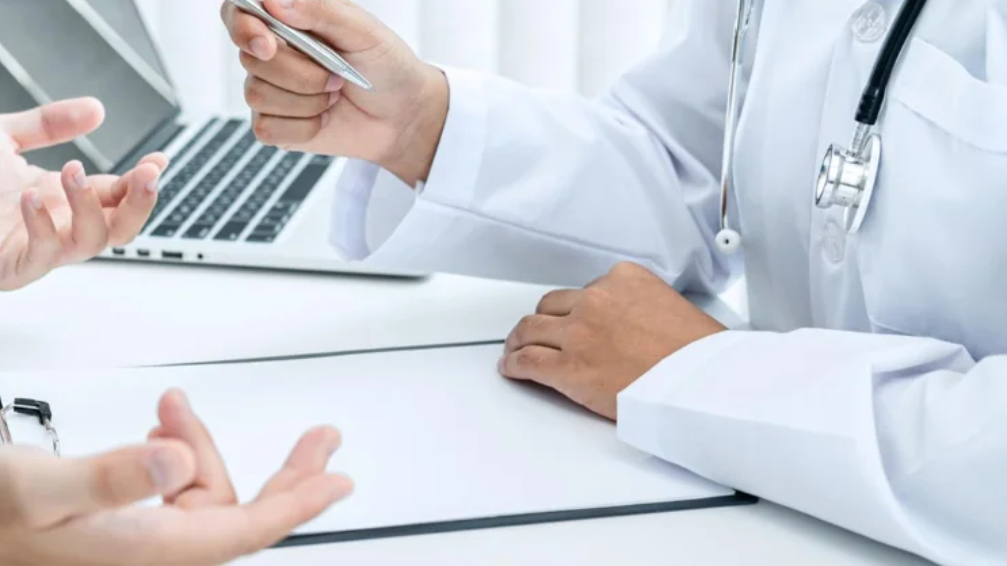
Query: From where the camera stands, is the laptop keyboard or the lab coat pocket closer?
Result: I'd say the lab coat pocket.
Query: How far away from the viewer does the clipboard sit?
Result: That's 93.8 cm.
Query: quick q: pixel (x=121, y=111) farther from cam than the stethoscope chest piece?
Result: Yes.
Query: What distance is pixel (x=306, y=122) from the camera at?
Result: 112.4 cm.
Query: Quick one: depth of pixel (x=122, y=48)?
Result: It's 152.5 cm away.
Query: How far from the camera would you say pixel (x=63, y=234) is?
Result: Looks like 110.3 cm.
